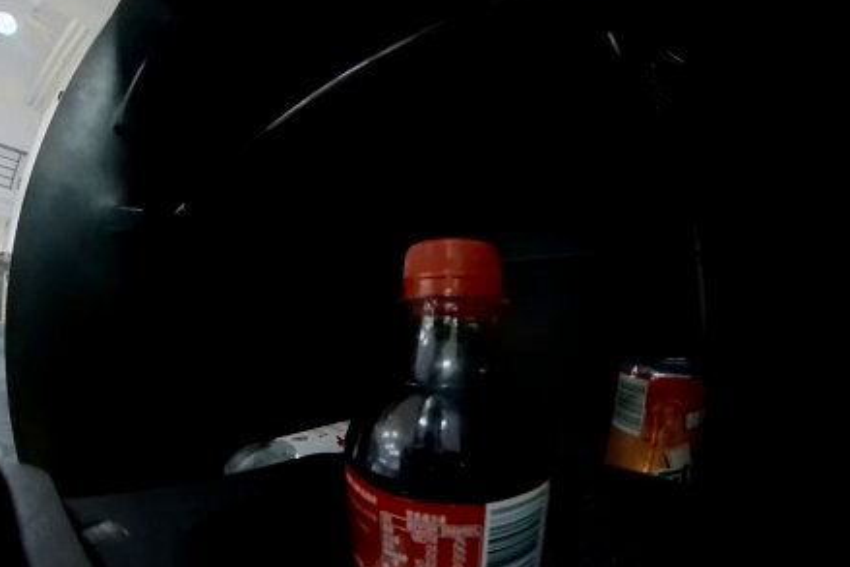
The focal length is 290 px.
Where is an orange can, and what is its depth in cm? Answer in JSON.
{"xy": [657, 418], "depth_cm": 15.4}
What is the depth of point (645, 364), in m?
0.170
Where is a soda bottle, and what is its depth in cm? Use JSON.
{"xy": [446, 471], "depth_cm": 5.9}
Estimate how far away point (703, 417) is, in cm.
14.4
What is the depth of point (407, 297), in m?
0.078
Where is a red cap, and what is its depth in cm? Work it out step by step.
Position in the image: (450, 269)
Opposite edges: (405, 268), (500, 268)
Size in the image = 500 - 405 = 95 px
True size ~ 2.6 cm
Distance from the camera = focal length * true size / size in the image = 290 * 2.6 / 95 = 7.9 cm
